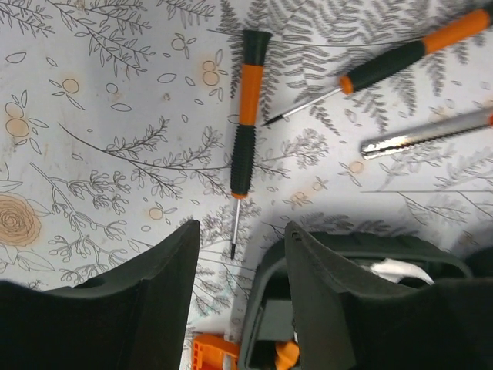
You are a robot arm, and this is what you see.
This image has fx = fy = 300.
1. If the gripper needs to reach the slim screwdriver at (399, 58), does it go left or right from the camera's viewpoint?
right
2. Counting objects from the left edge of the photo, would the slim screwdriver at (399, 58) be counted before the thin shaft at (239, 200)?
no
